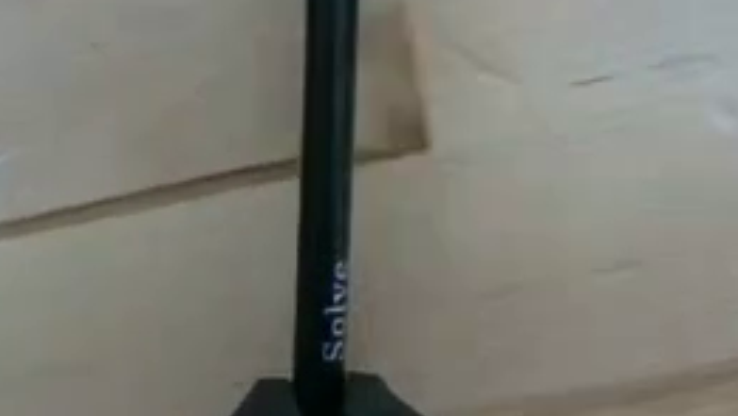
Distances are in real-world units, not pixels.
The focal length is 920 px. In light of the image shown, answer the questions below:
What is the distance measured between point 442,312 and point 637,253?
0.086 feet

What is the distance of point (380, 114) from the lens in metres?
0.122

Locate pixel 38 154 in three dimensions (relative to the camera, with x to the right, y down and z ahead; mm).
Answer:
(-45, -7, 122)

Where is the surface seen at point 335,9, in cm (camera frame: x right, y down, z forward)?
(-0.4, -2.2, 10.4)

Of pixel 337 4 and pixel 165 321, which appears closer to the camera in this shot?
pixel 337 4

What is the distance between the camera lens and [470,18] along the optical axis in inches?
4.74

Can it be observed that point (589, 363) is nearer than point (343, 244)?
No

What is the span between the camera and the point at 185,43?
0.394 feet

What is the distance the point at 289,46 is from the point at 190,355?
4.4 cm

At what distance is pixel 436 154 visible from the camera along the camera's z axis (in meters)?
0.123

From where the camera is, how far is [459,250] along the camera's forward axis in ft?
0.410

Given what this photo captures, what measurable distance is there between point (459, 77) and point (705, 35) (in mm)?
30

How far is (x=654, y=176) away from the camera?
12.4 centimetres

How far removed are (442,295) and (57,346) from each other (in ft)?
0.179

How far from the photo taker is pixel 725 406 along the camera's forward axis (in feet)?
0.423

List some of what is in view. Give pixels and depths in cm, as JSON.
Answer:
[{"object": "thin black brush", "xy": [332, 108], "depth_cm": 10.6}]

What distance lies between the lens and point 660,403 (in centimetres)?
12.9
